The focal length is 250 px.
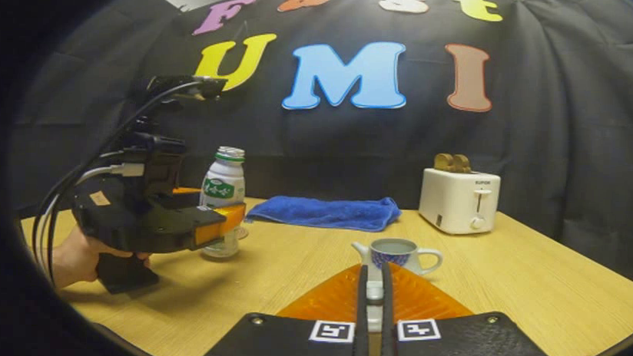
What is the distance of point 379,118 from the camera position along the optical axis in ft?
2.184

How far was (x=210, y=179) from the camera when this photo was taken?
0.311 meters

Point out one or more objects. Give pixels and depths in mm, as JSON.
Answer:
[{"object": "bottle", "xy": [223, 190], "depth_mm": 310}, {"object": "light wooden table", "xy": [541, 293], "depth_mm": 175}]

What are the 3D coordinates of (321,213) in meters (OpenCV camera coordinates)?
(0.010, 0.095, 0.570)

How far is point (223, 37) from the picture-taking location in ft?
2.713

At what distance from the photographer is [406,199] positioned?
2.257 feet

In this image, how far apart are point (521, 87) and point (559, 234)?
553 mm

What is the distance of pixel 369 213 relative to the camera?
55.4cm

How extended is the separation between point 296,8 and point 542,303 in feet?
3.980

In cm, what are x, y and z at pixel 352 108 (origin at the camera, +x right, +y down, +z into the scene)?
(10.1, -22.9, 68.0)

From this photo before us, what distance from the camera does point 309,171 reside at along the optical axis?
2.427 ft

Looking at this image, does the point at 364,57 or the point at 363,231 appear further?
the point at 364,57

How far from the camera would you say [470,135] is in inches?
24.35

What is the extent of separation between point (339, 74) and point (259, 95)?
0.888 ft

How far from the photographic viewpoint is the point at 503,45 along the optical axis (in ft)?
1.819

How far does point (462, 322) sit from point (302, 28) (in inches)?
38.76

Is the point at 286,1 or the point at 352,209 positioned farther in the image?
the point at 286,1
